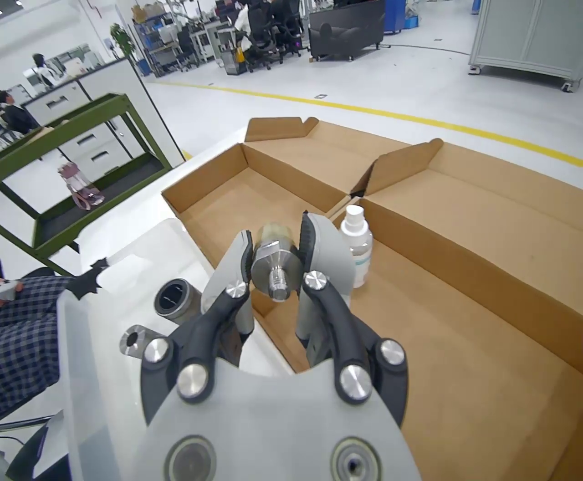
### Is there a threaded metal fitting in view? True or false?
true

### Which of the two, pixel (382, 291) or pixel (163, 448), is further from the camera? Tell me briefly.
Comparing pixel (163, 448) and pixel (382, 291), the more distant object is pixel (382, 291).

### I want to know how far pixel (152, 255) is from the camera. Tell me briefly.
From the lens, pixel (152, 255) is about 34.4 centimetres away.

